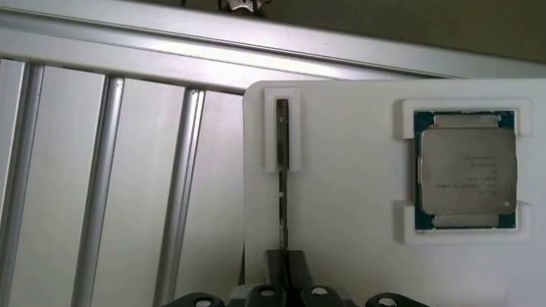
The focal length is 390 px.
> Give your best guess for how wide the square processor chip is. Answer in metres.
The square processor chip has a width of 0.043 m.
